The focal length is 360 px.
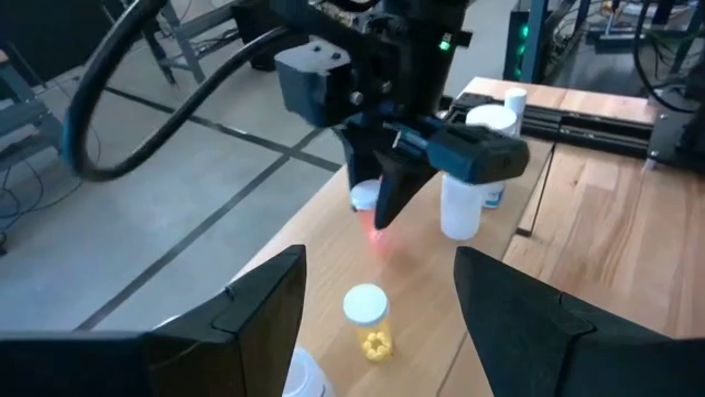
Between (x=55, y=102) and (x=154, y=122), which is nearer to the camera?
(x=154, y=122)

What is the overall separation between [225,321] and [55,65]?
14.499 feet

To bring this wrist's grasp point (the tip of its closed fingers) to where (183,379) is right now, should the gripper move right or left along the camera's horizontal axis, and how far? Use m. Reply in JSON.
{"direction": "left", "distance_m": 0.030}

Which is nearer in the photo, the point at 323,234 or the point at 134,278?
the point at 323,234

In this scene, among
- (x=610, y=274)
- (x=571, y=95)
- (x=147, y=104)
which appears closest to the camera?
(x=610, y=274)

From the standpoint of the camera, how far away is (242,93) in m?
3.035

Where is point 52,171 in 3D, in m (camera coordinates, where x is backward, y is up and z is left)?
(-2.584, 0.223, 2.218)

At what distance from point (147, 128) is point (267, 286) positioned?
3.153 m

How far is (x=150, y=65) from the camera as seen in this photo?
12.485ft

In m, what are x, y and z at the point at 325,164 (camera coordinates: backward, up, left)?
(-2.094, 0.217, 0.173)

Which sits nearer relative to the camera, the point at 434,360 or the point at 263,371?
the point at 263,371

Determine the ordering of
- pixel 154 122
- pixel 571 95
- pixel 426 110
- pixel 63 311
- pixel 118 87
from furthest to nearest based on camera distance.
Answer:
1. pixel 118 87
2. pixel 154 122
3. pixel 63 311
4. pixel 571 95
5. pixel 426 110

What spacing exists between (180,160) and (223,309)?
262.8cm

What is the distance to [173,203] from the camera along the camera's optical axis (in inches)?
81.33

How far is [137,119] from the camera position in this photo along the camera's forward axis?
2882 mm

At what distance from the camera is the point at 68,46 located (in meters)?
3.308

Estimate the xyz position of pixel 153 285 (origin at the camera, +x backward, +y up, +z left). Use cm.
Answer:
(-164.0, -38.4, 93.2)

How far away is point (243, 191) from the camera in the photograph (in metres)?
2.042

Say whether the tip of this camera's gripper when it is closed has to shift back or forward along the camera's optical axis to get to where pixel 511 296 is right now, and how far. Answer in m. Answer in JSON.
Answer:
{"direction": "back", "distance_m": 0.034}

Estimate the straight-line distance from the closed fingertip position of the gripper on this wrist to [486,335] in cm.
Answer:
3.5

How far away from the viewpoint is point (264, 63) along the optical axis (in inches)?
128.95

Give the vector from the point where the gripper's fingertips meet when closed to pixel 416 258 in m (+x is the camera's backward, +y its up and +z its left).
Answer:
(-0.192, -0.029, -0.042)

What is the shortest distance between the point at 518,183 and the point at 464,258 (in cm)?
27.8

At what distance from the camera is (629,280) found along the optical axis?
1.335 ft

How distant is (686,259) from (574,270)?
0.125 meters

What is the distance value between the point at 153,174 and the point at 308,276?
7.900 ft

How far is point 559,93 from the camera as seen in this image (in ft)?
2.308
